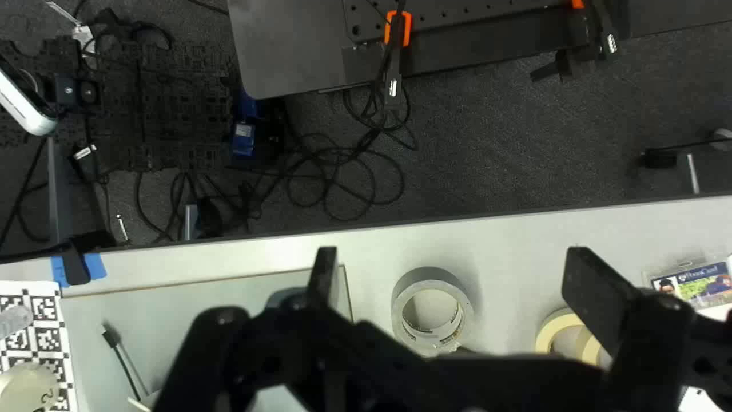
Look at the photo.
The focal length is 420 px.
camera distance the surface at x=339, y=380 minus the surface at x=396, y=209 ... -50.3 inches.
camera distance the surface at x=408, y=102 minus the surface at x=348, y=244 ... 28.1 inches.
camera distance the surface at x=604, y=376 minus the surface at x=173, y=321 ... -20.9 inches.
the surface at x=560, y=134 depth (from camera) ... 49.9 inches.
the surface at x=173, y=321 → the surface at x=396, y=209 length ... 34.0 inches.
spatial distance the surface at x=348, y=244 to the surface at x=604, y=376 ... 19.7 inches.
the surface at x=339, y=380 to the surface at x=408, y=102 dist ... 49.4 inches.
